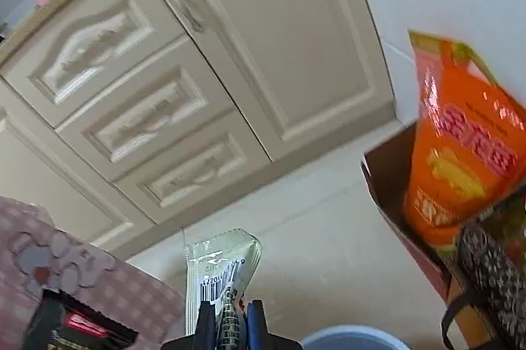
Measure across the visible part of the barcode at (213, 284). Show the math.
Actual size ≈ 2.0 cm
Opposite edges: (200, 300), (234, 261)
Size in the image = sqrt((234 - 200)^2 + (300 - 261)^2) = 52 px
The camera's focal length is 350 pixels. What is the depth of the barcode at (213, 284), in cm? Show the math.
Distance = focal length * actual size / size in the image = 350 * 2.0 / 52 = 13.5 cm
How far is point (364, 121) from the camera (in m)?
0.93
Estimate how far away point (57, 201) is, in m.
0.94
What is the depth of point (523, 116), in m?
0.36
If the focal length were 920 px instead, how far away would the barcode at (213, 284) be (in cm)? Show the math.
Distance = focal length * actual size / size in the image = 920 * 2.0 / 52 = 35.4 cm
